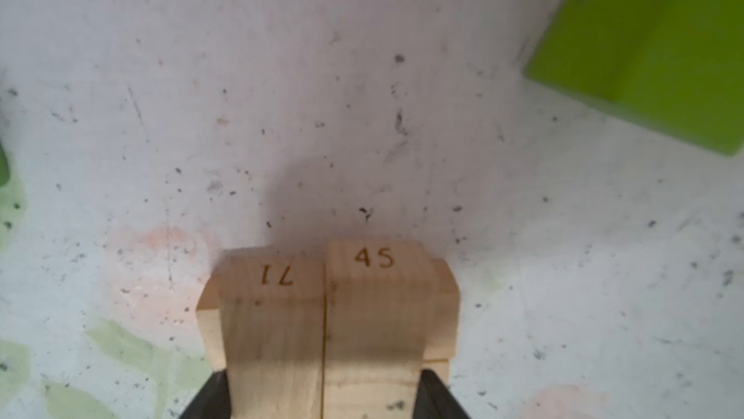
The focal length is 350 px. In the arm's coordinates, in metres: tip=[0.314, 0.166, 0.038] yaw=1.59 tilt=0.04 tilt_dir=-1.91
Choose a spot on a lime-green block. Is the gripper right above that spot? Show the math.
Lime-green block: at (684, 36)
Spot straight below the gripper: (318, 391)
Gap right in the image ≈ 0.059 m
Gap up in the image ≈ 0.084 m
Image right, in the arm's axes = (cos(yaw), sin(yaw)) = (cos(1.59), sin(1.59)) = (-0.019, 1.000)
Image up, in the arm's axes = (-sin(yaw), cos(yaw)) = (-1.000, -0.019)
Move = gap right × image right + gap up × image up = 0.059 × (-0.019, 1.000) + 0.084 × (-1.000, -0.019) = (-0.085, 0.057) m
New position = tip + move = (0.314, 0.166) + (-0.085, 0.057) = (0.229, 0.223) m
Length of the move = √((-0.085)² + 0.057²) = 0.102 m
Lined up (within 0.02 m)? 0.102 ≥ 0.02, so no
